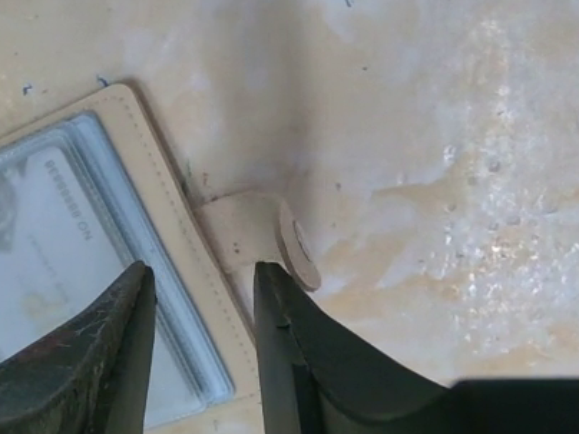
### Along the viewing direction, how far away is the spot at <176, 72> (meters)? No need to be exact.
0.16 m

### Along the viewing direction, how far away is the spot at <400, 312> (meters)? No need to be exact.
0.18 m

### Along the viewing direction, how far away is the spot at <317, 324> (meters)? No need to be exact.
0.10 m

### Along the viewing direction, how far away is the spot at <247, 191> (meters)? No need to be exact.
0.17 m

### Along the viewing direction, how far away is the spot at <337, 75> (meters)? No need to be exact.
0.16 m

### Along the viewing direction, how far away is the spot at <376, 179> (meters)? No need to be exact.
0.17 m

